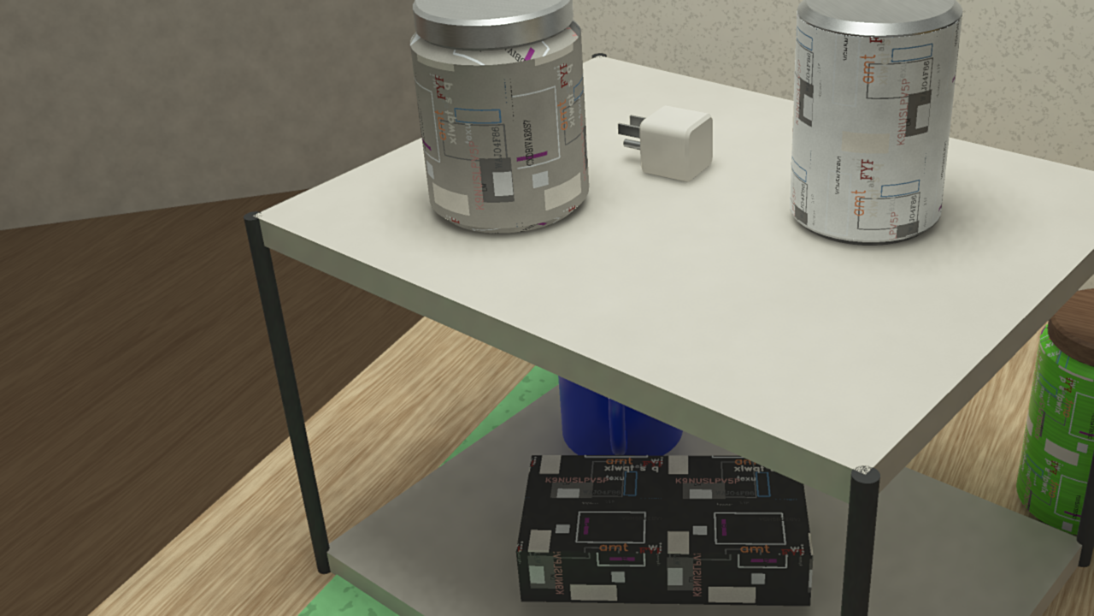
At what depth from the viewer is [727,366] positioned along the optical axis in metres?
0.525

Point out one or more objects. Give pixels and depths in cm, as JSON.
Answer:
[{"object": "can", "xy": [872, 116], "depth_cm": 56.9}, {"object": "box", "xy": [663, 532], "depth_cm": 73.2}]

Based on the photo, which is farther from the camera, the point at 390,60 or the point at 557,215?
the point at 390,60

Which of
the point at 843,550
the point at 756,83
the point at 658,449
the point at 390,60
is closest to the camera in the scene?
the point at 843,550

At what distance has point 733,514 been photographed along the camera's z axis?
0.741 meters

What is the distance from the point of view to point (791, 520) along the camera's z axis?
733mm

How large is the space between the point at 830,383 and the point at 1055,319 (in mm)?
304

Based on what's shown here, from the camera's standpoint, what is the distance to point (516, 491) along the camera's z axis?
83.7cm

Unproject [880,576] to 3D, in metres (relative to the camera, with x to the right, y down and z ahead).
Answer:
(0.198, 0.159, 0.747)

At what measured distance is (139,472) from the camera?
92.46 inches

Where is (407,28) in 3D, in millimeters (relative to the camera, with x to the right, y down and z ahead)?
(-358, -715, 3220)

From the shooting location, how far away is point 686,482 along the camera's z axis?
0.769m

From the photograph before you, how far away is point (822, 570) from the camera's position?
2.475 ft

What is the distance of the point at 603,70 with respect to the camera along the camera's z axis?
83.5 cm

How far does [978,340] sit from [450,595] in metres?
0.366

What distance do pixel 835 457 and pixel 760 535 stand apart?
0.267m

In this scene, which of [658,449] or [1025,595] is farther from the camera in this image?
[658,449]

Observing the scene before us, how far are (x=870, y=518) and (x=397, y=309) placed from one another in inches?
93.97
